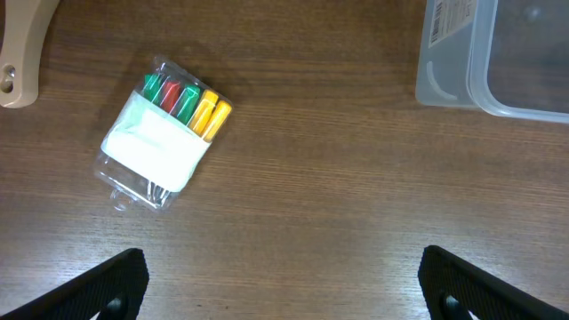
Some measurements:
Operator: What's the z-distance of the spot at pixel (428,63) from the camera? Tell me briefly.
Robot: Maybe 22.7 cm.
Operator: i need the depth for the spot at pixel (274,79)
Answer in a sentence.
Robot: It's roughly 24.2 cm from the lens.
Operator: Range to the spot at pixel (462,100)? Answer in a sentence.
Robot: That's 16.9 cm.
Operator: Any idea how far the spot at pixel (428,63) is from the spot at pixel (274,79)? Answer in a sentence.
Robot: My estimate is 12.3 cm.
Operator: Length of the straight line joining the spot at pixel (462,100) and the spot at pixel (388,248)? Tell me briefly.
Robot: Just about 14.7 cm.
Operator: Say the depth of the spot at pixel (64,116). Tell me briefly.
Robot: Maybe 24.7 cm.
